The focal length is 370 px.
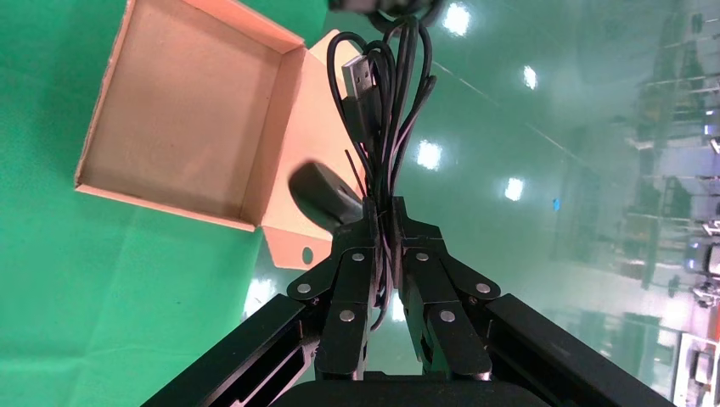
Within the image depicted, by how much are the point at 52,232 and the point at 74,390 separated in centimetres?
16.3

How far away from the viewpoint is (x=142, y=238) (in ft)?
1.299

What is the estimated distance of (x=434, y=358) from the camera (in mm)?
86

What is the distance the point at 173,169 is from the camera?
40.7 centimetres

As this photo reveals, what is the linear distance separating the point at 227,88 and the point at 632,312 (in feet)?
5.416

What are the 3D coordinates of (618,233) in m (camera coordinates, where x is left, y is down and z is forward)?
(-0.880, 0.090, 1.261)

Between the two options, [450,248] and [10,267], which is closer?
[10,267]

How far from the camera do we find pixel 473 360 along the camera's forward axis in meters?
0.077

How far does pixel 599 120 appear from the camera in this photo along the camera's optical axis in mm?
1094

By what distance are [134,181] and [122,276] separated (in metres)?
0.101

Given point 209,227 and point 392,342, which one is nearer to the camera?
point 209,227

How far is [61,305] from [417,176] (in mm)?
506

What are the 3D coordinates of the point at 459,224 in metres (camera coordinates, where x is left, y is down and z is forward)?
(-0.190, 0.033, 0.722)

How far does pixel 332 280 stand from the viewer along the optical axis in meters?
0.107

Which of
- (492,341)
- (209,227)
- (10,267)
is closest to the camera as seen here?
(492,341)

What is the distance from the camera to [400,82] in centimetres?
14.1

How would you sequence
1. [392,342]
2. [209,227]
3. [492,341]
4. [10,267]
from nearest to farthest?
[492,341], [10,267], [209,227], [392,342]

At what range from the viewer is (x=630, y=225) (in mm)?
1330

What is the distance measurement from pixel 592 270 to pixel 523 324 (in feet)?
4.116

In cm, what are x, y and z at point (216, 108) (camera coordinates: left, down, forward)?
(17.1, -11.6, 43.0)

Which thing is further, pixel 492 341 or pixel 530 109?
pixel 530 109

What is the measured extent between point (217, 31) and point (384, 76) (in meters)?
0.368

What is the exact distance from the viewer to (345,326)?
0.087 m
